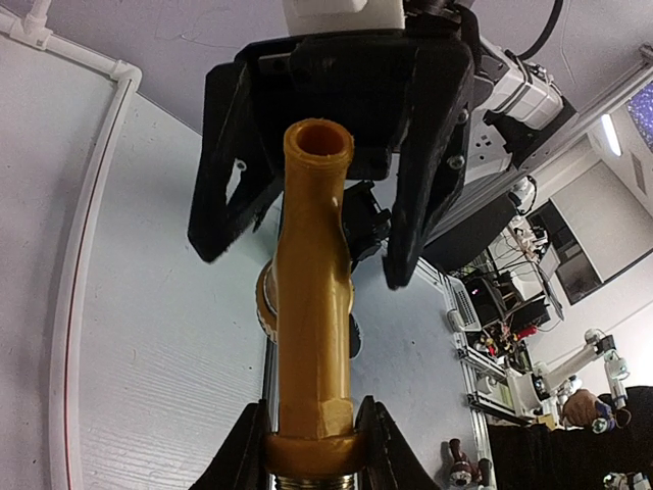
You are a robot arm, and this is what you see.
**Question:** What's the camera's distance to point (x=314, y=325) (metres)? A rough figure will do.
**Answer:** 0.08 m.

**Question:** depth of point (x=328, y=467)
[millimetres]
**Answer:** 65 mm.

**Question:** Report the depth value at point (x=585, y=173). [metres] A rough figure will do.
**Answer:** 4.67 m.

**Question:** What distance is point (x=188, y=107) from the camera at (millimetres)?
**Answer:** 535 mm.

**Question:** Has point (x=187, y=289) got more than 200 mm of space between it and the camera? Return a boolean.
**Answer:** True

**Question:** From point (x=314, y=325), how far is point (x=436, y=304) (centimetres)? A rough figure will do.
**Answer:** 80 cm.

